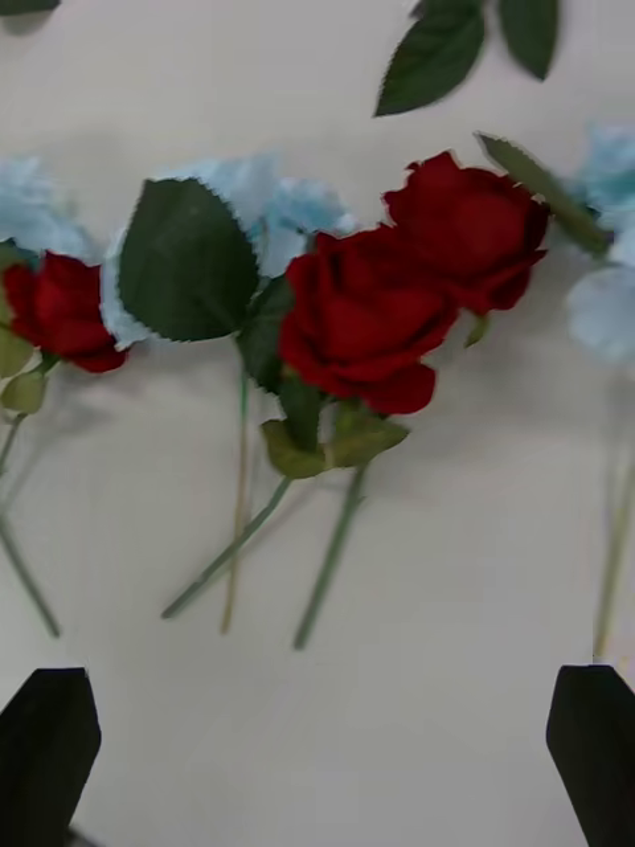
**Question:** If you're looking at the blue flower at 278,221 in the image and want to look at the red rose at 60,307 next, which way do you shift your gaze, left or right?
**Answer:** left

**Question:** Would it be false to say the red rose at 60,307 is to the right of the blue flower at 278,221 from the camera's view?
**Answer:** yes

